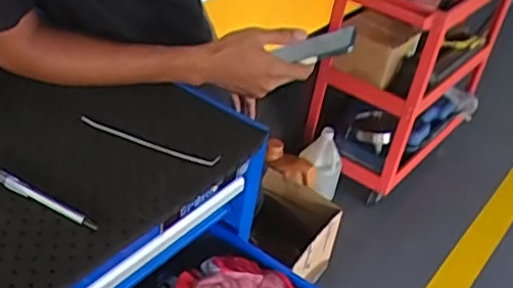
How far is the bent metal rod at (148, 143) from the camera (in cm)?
71.6
